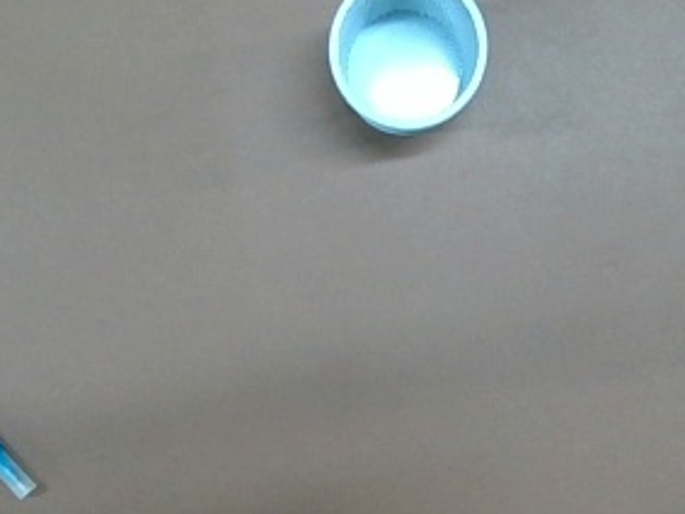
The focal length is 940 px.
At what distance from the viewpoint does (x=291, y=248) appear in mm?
652

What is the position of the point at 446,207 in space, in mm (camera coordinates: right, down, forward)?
(71, -33, 643)

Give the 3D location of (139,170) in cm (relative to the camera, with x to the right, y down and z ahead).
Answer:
(-13.7, -5.7, 65.9)

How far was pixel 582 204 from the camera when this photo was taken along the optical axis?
0.64m

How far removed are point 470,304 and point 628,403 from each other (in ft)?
0.43

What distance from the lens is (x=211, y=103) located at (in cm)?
65.3

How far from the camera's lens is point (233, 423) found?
66.1cm

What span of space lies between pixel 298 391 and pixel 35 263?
0.666ft

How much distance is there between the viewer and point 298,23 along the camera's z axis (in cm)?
64.6

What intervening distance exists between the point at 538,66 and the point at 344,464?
0.30m

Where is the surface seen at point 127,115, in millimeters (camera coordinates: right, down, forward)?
(-144, -94, 658)

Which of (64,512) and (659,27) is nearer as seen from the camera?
(659,27)

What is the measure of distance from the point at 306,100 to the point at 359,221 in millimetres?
88

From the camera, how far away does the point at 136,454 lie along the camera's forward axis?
667 millimetres

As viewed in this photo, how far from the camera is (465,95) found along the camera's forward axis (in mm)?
549

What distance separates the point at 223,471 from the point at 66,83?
286 mm

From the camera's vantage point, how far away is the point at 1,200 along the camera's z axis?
26.24 inches

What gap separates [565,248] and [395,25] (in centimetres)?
18.6

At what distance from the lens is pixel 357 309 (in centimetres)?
65.1
